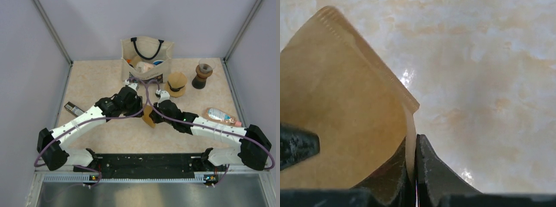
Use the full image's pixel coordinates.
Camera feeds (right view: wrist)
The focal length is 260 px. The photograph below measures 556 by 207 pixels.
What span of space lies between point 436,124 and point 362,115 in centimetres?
14.5

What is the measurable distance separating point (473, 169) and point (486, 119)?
52mm

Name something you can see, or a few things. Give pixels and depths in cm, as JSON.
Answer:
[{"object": "filter", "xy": [336, 108], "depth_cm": 14.0}]

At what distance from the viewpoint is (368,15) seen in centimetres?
31.7

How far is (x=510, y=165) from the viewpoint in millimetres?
245

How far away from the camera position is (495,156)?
0.25 metres

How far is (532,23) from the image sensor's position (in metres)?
0.24

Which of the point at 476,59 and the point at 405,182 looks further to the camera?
the point at 476,59

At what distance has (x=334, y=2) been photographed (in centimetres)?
33.8

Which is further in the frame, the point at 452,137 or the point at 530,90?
the point at 452,137

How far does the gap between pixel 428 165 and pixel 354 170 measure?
0.06m

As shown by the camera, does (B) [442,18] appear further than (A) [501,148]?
Yes

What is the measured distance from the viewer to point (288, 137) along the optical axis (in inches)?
4.33

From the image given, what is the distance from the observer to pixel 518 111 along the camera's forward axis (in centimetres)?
24.6

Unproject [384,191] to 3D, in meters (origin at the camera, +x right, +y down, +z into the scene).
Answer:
(-0.009, 0.025, 0.073)

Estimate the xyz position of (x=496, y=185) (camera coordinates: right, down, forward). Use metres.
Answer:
(0.076, 0.079, 0.250)

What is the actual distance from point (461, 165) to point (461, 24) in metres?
0.15

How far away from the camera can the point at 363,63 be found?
137 millimetres
